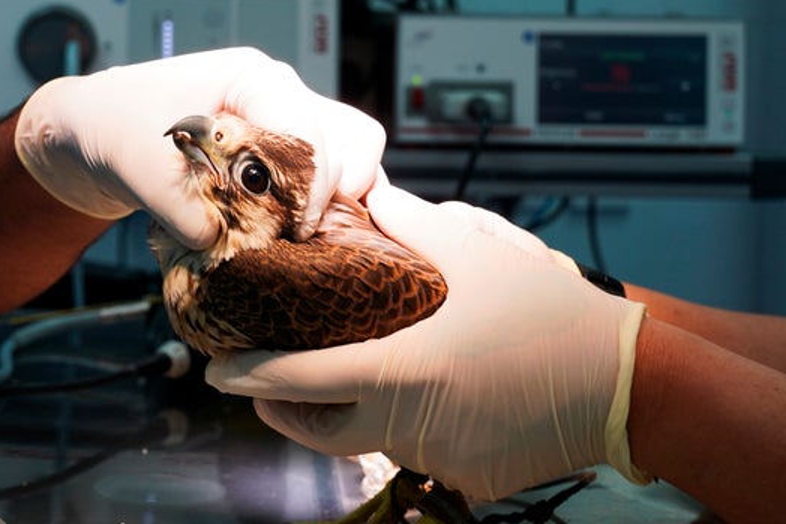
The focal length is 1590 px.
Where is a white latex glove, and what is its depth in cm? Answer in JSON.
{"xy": [465, 365], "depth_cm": 74.3}
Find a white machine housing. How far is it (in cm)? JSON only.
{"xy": [152, 17], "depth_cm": 157.9}
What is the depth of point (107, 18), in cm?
157.7
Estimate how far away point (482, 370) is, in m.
0.74
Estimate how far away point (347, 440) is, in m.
0.77
